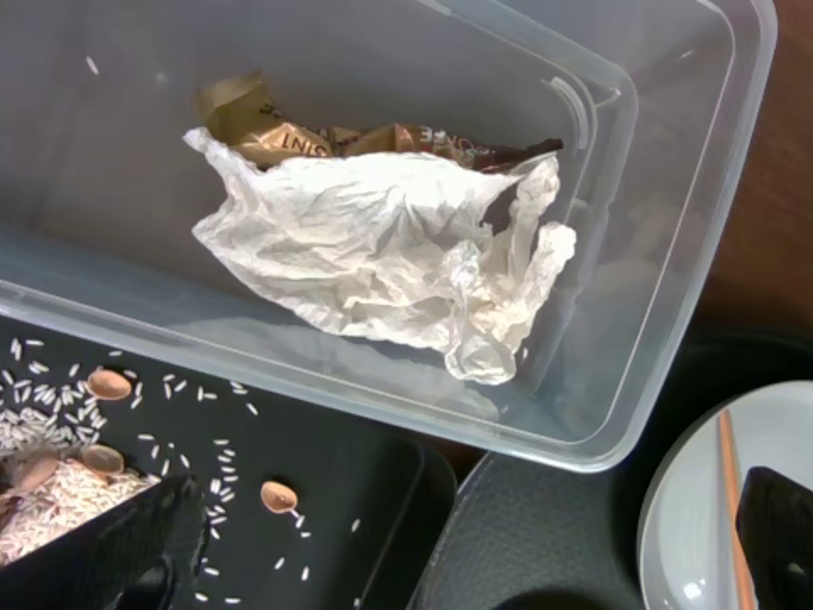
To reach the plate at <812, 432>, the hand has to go right.
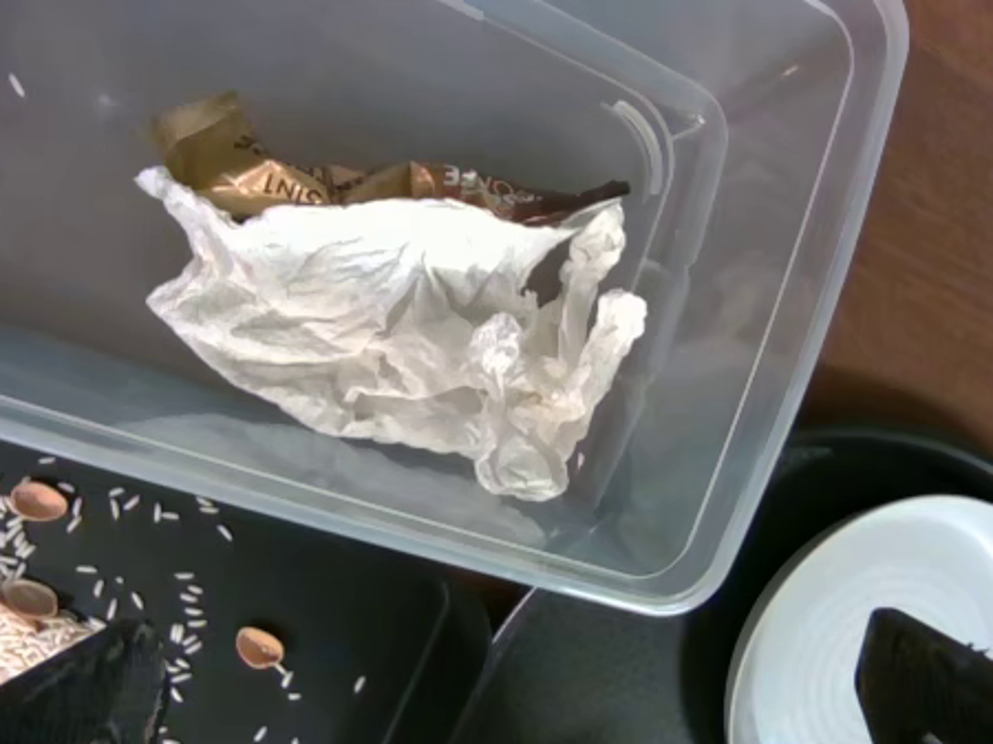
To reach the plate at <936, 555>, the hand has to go right.
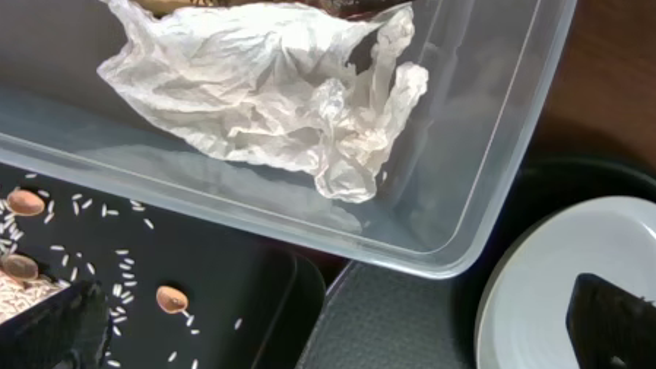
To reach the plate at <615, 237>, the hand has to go right.
